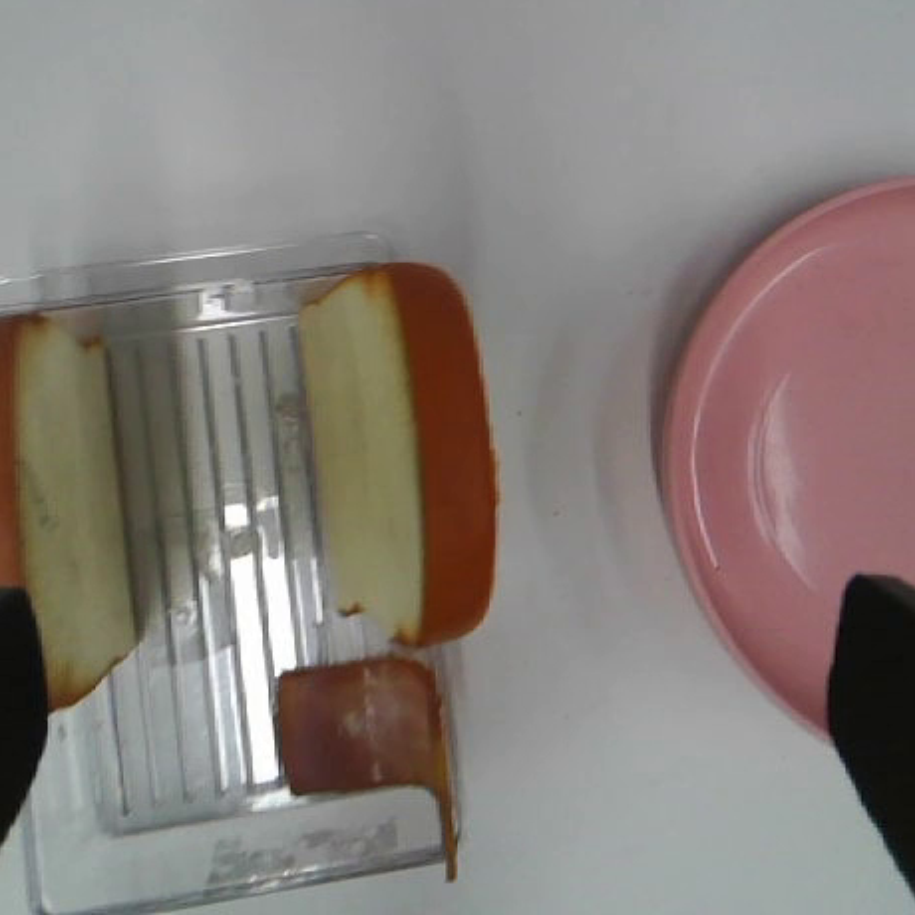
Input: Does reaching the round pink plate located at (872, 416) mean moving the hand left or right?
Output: right
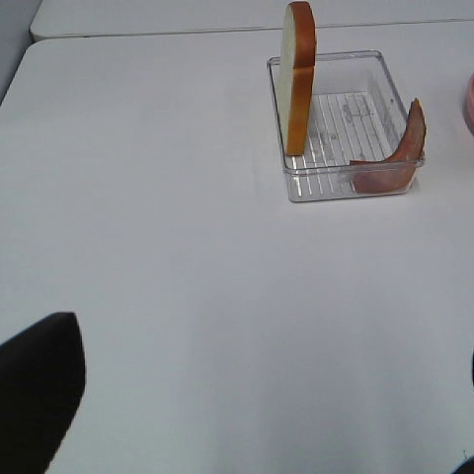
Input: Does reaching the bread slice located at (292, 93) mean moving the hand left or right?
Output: right
